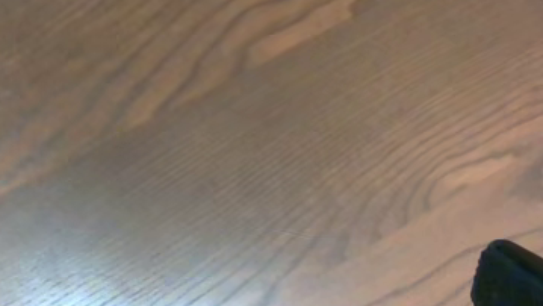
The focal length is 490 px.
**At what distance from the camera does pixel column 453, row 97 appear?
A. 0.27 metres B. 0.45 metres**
B

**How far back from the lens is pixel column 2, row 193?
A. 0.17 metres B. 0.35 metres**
B

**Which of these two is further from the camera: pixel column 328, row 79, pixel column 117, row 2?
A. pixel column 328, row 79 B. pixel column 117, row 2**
A

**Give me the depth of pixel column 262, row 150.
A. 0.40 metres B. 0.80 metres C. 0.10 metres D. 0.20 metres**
A

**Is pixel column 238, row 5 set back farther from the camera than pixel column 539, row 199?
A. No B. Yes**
A

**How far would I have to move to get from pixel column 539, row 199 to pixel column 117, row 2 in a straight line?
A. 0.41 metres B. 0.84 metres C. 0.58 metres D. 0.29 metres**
A

